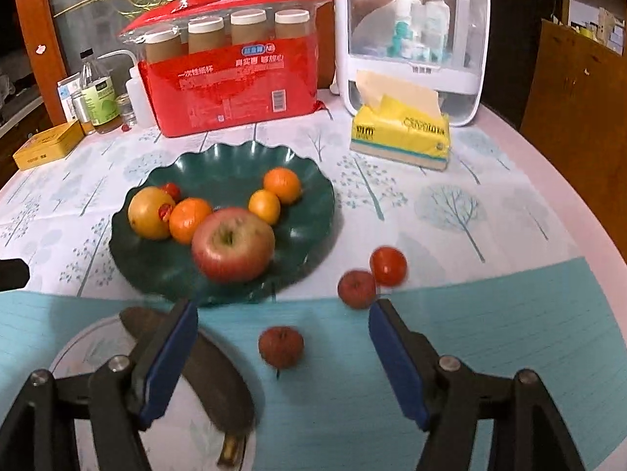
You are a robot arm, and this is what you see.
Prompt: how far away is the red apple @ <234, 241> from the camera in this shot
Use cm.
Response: Approximately 22.2 cm.

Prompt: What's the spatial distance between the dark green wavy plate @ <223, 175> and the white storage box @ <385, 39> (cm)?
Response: Approximately 32.3 cm.

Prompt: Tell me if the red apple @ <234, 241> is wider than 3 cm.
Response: Yes.

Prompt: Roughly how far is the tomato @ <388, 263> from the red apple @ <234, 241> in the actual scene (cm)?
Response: Approximately 12.3 cm.

